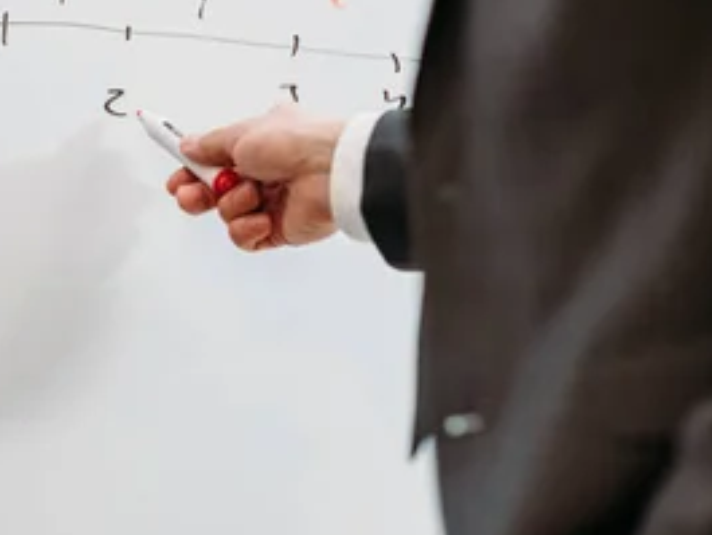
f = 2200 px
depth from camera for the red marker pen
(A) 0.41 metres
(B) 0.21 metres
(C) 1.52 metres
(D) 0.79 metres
C
